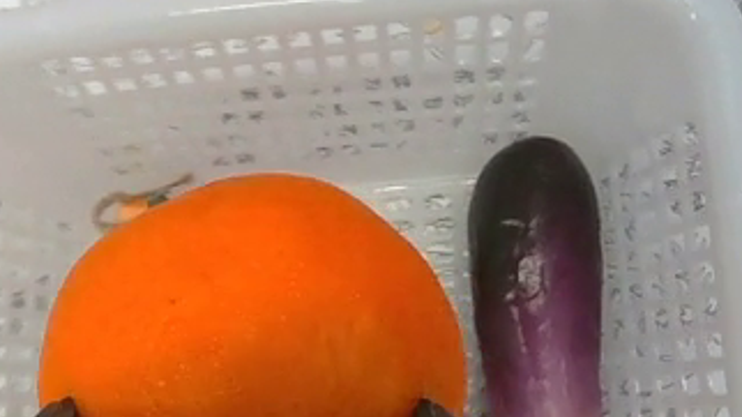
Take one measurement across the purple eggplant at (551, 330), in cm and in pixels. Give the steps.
Actual span ≈ 4.1 cm
Edge pixels: (478, 336), (600, 327)
Span in pixels = √((600 − 478)² + (336 − 327)²) = 122 px
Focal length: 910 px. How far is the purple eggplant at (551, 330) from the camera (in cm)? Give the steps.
Distance from the camera = focal length × actual span ÷ span in pixels = 910 × 4.1 ÷ 122 = 30.6 cm
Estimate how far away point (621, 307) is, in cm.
30.9
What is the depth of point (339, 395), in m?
0.13
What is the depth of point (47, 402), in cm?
14.7
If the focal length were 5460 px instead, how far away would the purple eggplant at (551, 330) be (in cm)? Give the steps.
Distance from the camera = focal length × actual span ÷ span in pixels = 5460 × 4.1 ÷ 122 = 183.5 cm
